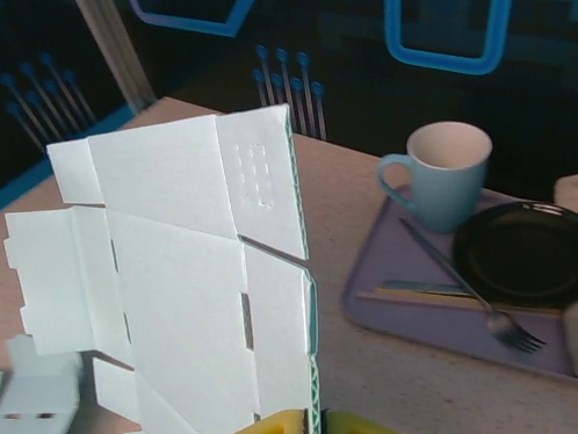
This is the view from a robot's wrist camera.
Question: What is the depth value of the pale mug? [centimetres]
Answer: Its depth is about 49.9 cm.

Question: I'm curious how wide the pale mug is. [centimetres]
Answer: Maybe 9.9 cm.

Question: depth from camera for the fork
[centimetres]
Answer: 43.5 cm or so.

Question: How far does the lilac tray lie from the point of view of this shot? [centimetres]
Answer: 52.2 cm or so.

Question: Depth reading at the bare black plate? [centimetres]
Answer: 47.5 cm.

